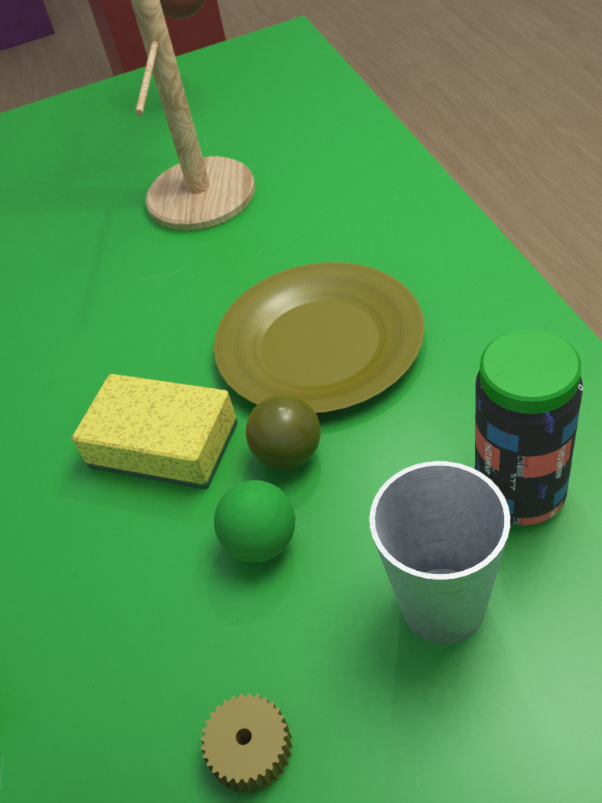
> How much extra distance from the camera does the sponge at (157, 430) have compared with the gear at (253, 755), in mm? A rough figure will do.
149 millimeters behind.
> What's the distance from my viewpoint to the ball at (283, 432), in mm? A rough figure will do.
Estimated at 608 millimeters.
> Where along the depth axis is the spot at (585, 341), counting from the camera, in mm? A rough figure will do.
687 millimeters from the camera.
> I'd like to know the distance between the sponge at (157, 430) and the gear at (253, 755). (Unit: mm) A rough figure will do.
~251 millimeters
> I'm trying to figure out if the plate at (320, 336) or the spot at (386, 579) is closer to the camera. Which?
Going with the spot at (386, 579).
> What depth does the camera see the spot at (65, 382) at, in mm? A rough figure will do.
Close to 748 millimeters.
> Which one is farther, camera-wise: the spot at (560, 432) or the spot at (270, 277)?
Farther: the spot at (270, 277)
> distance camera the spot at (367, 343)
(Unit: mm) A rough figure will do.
It's about 718 millimeters away.
